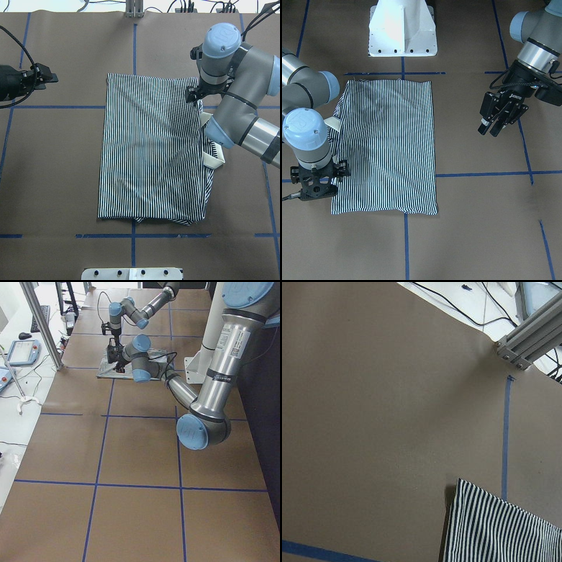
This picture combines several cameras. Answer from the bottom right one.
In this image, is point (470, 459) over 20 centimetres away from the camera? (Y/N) Y.
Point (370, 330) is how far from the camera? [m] About 0.463 metres.
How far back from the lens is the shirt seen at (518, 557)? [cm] About 43.7 centimetres.
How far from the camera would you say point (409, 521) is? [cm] About 38.2 centimetres.
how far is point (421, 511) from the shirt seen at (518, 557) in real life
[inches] About 6.2 inches.
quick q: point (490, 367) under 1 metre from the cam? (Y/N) Y.
